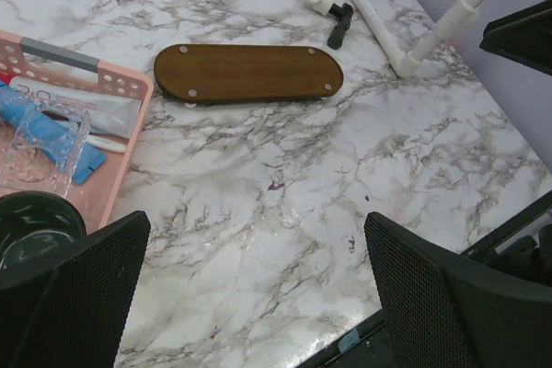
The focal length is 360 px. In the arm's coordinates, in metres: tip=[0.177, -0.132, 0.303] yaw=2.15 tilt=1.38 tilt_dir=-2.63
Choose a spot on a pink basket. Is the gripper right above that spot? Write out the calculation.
Pink basket: at (0, 50)
Where the gripper would land: (179, 312)
Gap right in the picture ≈ -0.231 m
Gap up in the picture ≈ 0.251 m
Picture right, in the arm's axes = (cos(yaw), sin(yaw)) = (cos(2.15), sin(2.15)) = (-0.547, 0.837)
Picture up, in the arm's axes = (-sin(yaw), cos(yaw)) = (-0.837, -0.547)
Move = gap right × picture right + gap up × picture up = -0.231 × (-0.547, 0.837) + 0.251 × (-0.837, -0.547) = (-0.084, -0.331) m
Goal = tip + move = (0.177, -0.132) + (-0.084, -0.331) = (0.093, -0.463) m
Length of the move = √((-0.084)² + (-0.331)²) = 0.341 m
Lined up (within 0.02 m)? 0.341 ≥ 0.02, so no
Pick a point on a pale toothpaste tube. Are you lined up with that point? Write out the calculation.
Pale toothpaste tube: at (113, 113)
Where the gripper would land: (179, 312)
Gap right in the picture ≈ -0.108 m
Gap up in the picture ≈ 0.216 m
Picture right, in the arm's axes = (cos(yaw), sin(yaw)) = (cos(2.15), sin(2.15)) = (-0.547, 0.837)
Picture up, in the arm's axes = (-sin(yaw), cos(yaw)) = (-0.837, -0.547)
Move = gap right × picture right + gap up × picture up = -0.108 × (-0.547, 0.837) + 0.216 × (-0.837, -0.547) = (-0.122, -0.209) m
Goal = tip + move = (0.177, -0.132) + (-0.122, -0.209) = (0.055, -0.341) m
Length of the move = √((-0.122)² + (-0.209)²) = 0.242 m
Lined up (within 0.02 m)? 0.242 ≥ 0.02, so no
